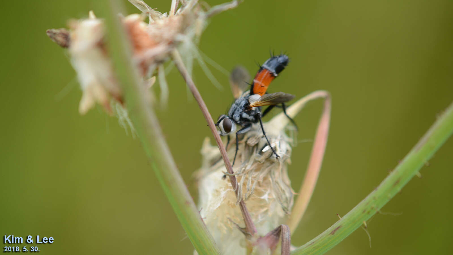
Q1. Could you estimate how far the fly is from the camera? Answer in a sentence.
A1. Along the camera's viewing axis, the fly is 4.5 centimetres out.

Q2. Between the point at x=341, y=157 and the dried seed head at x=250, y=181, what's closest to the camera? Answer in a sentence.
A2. Measured from the camera, the closer of the point at x=341, y=157 and the dried seed head at x=250, y=181 is the dried seed head at x=250, y=181.

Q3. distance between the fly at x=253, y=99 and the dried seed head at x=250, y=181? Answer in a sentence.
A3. The distance separating the fly at x=253, y=99 and the dried seed head at x=250, y=181 is roughly 1.2 centimetres.

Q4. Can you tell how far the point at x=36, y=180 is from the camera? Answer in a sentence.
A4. The point at x=36, y=180 appears at a camera distance of 5.3 centimetres.

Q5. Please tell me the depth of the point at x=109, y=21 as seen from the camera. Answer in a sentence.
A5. From where the picture was taken, the point at x=109, y=21 is about 2.5 centimetres away.

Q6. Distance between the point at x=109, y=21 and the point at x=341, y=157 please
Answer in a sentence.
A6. Taking depth into account, the point at x=109, y=21 and the point at x=341, y=157 are 4.1 centimetres apart.

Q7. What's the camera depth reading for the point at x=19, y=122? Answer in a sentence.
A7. The estimated depth of the point at x=19, y=122 from the camera is 5.2 centimetres.

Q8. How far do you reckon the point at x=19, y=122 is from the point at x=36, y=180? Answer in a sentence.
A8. The point at x=19, y=122 and the point at x=36, y=180 are 0.6 centimetres apart.

